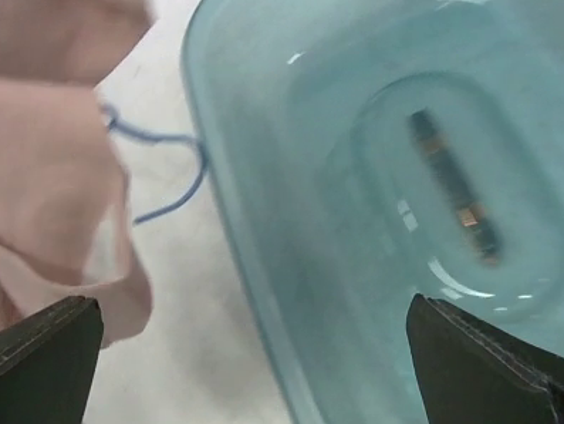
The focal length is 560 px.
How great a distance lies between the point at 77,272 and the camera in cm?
17.7

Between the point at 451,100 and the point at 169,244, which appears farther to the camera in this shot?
the point at 169,244

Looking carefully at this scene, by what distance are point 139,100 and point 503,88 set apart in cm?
29.6

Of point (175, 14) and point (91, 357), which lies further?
point (175, 14)

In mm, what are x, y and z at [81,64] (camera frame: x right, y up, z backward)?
(-64, 47, -176)

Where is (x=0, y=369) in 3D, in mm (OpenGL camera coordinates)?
(-46, -26, -88)

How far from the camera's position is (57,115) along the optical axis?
16.0 centimetres

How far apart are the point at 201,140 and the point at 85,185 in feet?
0.558

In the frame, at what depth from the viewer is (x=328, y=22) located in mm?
437

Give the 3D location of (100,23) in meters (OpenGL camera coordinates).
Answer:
(-0.057, 0.059, -0.175)

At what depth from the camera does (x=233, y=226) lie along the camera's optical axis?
300 mm

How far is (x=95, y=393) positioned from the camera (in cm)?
40.3

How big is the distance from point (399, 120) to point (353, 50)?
0.072 metres

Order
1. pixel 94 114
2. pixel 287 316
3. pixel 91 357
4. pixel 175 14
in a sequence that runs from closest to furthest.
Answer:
pixel 91 357
pixel 94 114
pixel 287 316
pixel 175 14

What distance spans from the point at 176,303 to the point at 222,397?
7.8cm

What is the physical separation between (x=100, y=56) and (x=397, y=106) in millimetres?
257

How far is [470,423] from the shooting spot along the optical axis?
0.350 ft

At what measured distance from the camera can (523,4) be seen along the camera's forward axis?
385mm

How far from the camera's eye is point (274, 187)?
0.408 metres

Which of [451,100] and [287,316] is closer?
[287,316]

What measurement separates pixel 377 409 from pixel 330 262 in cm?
9.7

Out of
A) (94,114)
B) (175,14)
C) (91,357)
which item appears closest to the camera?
(91,357)

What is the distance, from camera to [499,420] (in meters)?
0.095
